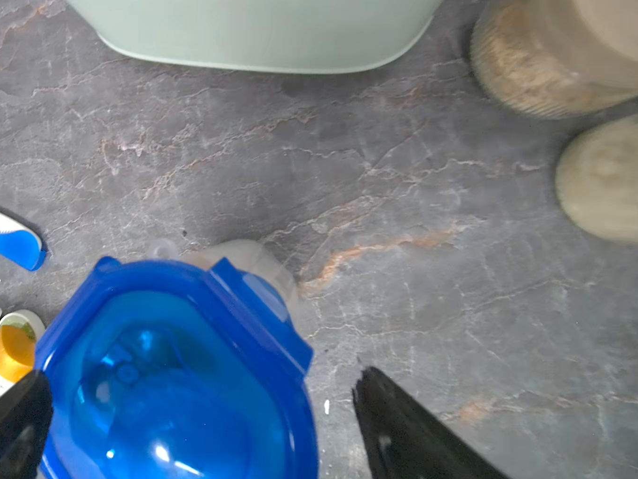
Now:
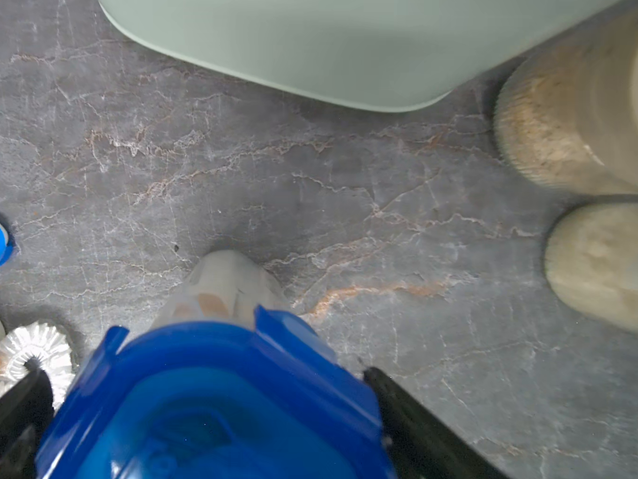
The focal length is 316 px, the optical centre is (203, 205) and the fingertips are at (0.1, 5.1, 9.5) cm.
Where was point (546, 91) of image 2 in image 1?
[514, 20]
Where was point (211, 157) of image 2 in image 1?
[206, 145]
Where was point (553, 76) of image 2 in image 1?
[516, 3]
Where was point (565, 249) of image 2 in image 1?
[572, 174]
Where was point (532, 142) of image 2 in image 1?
[510, 71]
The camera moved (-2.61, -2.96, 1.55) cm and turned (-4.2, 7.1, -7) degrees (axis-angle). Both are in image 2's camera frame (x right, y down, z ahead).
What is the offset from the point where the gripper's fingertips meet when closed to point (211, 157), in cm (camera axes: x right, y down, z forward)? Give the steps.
In image 1: (206, 145)
Lens distortion: small
With the camera's turn undone = (206, 145) rotated by (4.2, -7.1, 7) degrees = (175, 119)
Shift in y = 119 - 157 = -38 px
Pixels from centre = 119 - 205 = -86 px
Depth = (focal length * move down - pixels from centre * move ahead) / shift = (316 * (-2.96) - (-86) * 1.55) / (-38) = (-935.36 - (-133.3)) / (-38) = -802.06 / (-38) = 21.1 cm
Right of the camera: about 0.5 cm
Down from the camera: about -3.0 cm
From the fingertips = (right, down, depth) - fingertips = (0.5, -3.0, 21.1) - (0.1, 5.1, 9.5) = (0.4, -8.1, 11.6) cm
Between the fingers? no
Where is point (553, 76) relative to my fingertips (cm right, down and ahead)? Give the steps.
In image 1: (516, 3)
Lens distortion: small
With the camera's turn undone = (516, 3) rotated by (4.2, -7.1, 7) degrees = (479, 29)
Shift in x = 479 - 553 = -74 px
Pixels from centre = 479 - 203 = 276 px
Depth = (focal length * move right - pixels from centre * move ahead) / shift = (316 * (-2.61) - 276 * 1.55) / (-74) = (-824.76 - 427.8) / (-74) = -1252.56 / (-74) = 16.9 cm
Right of the camera: about 18.8 cm
Down from the camera: about -6.5 cm
From the fingertips = (right, down, depth) - fingertips = (18.8, -6.5, 16.9) - (0.1, 5.1, 9.5) = (18.7, -11.6, 7.4) cm
Between the fingers? no
